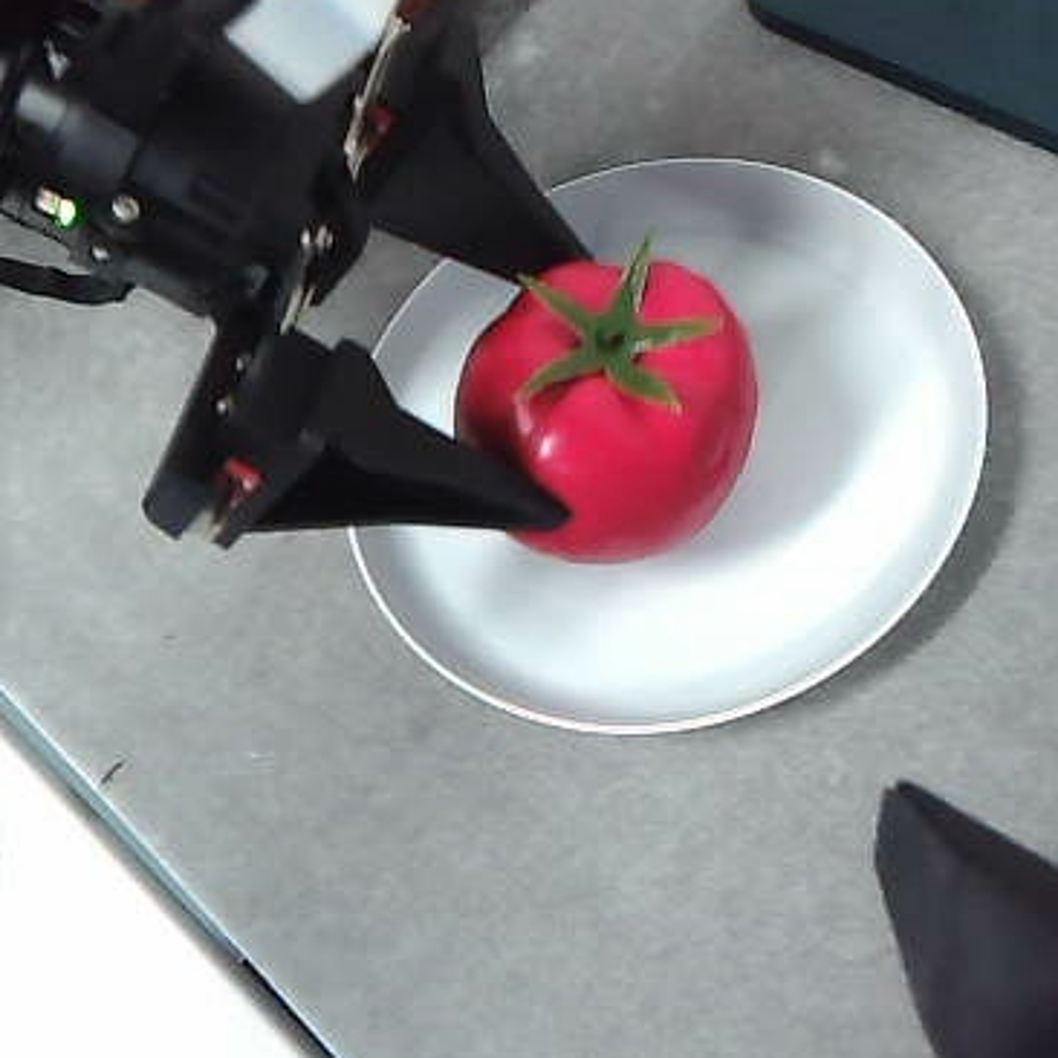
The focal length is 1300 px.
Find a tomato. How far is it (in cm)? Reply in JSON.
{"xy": [617, 420], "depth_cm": 32.0}
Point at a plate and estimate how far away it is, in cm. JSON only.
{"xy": [848, 553], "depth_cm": 35.7}
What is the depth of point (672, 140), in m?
0.44
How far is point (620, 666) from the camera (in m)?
0.36
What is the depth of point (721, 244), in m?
0.41
